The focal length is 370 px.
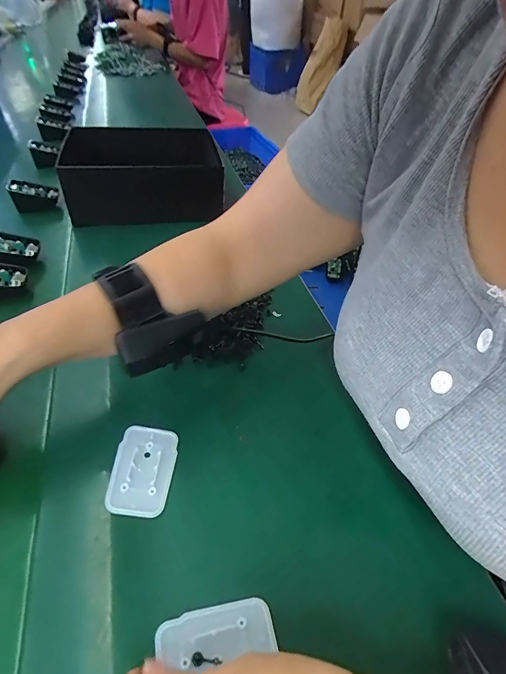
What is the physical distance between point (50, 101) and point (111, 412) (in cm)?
79.8

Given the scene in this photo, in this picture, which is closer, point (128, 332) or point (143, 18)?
point (128, 332)

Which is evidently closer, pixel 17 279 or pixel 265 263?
pixel 265 263

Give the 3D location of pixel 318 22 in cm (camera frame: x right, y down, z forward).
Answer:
(39.1, -187.3, 218.6)

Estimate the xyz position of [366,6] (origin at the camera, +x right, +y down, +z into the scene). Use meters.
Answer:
(0.619, -1.800, 2.000)

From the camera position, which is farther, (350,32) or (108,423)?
(350,32)

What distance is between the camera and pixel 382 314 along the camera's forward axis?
22.3 centimetres

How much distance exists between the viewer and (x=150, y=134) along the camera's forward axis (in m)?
0.614

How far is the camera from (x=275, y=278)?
32.6 centimetres

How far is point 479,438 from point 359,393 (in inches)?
3.06

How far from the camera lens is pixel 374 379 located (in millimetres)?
227

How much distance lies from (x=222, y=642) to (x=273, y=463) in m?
0.125

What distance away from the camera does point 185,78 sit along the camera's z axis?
4.183ft

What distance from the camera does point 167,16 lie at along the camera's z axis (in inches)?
50.86

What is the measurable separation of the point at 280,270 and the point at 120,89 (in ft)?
3.506

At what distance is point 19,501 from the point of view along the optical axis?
0.974ft

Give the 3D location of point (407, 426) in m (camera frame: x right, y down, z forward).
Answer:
(0.084, 0.049, 0.200)

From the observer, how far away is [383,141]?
0.691 ft

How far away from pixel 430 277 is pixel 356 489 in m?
0.186

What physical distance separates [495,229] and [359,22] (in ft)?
8.465

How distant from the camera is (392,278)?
21.4 centimetres

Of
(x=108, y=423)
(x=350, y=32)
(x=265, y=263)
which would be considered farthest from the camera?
(x=350, y=32)

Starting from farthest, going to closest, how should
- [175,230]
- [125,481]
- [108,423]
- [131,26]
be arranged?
1. [131,26]
2. [175,230]
3. [108,423]
4. [125,481]
